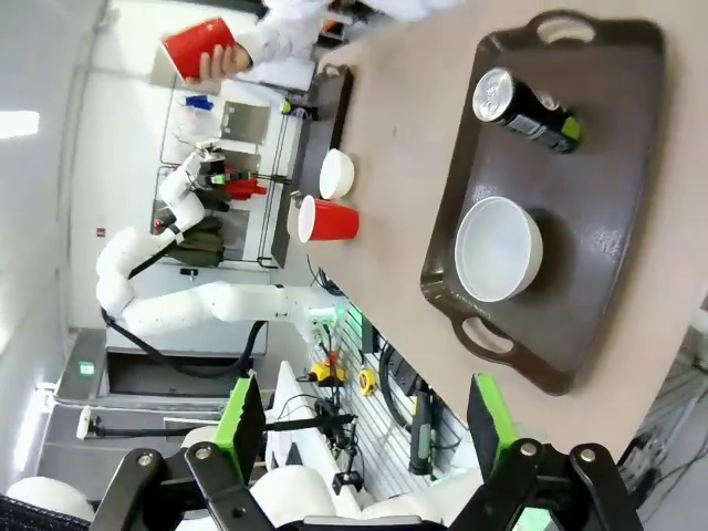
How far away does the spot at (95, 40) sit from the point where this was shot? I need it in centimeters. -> 314.9
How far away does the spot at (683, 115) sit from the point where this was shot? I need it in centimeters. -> 25.3
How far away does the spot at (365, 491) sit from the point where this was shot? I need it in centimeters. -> 100.1
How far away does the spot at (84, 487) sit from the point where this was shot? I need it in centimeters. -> 257.6
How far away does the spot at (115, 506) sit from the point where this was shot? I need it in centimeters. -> 7.9
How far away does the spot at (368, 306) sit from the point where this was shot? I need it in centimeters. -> 76.7
